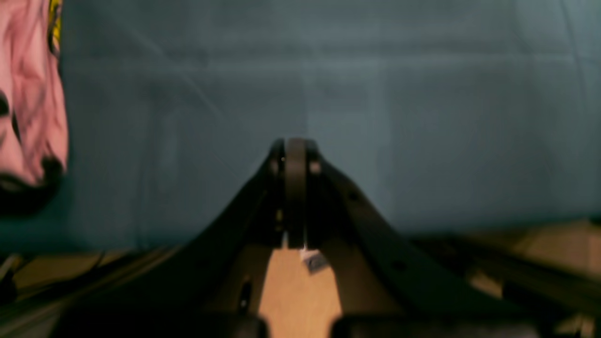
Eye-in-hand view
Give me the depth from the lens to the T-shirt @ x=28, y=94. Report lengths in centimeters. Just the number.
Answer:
20.8
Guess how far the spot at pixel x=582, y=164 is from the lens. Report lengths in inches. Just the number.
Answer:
9.5
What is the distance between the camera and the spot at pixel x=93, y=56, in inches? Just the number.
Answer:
8.8
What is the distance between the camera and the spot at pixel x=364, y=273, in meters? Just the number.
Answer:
0.061
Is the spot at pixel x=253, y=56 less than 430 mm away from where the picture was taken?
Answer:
Yep
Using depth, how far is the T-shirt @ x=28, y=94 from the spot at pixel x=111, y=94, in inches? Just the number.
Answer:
2.4
